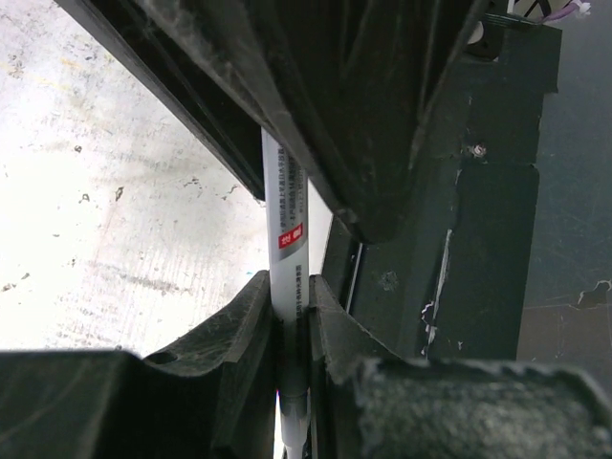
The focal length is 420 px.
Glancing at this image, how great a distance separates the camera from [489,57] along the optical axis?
35.1 cm

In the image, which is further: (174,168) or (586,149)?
(586,149)

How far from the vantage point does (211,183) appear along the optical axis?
0.309 metres

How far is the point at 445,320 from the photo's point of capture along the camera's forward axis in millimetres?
313

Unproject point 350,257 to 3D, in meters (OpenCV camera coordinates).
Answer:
(0.034, 0.022, 0.315)

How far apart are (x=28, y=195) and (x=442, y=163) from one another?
31.1 centimetres

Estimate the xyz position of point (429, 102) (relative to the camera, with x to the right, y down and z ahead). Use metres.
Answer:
(0.023, -0.024, 0.078)

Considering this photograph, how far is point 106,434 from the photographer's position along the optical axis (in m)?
0.033

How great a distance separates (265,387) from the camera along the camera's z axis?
0.343ft

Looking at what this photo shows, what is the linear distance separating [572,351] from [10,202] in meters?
0.434

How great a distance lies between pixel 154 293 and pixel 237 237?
0.230 ft

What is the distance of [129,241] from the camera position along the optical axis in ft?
0.967

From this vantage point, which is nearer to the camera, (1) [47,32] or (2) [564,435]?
(2) [564,435]

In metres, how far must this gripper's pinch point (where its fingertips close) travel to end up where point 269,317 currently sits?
0.042

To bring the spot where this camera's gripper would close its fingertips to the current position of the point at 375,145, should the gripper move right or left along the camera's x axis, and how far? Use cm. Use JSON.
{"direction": "right", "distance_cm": 1.7}

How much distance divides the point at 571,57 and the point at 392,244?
23.8 centimetres

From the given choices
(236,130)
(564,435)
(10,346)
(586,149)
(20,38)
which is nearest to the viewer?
(564,435)

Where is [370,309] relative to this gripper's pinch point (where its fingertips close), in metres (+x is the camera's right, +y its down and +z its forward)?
(0.053, 0.041, 0.160)

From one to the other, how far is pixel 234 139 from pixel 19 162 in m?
0.276

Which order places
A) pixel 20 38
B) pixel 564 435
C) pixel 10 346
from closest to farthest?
pixel 564 435 → pixel 10 346 → pixel 20 38

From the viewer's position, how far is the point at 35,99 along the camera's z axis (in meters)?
0.302

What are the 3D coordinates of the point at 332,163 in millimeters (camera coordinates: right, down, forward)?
(4, -11, 69)

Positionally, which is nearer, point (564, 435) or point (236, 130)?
point (564, 435)

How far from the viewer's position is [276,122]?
0.208 feet

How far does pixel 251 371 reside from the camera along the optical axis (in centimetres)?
8.2

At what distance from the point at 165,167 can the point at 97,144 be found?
0.052m

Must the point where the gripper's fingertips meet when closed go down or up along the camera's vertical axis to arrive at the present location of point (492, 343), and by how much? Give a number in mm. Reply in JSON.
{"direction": "down", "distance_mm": 69}
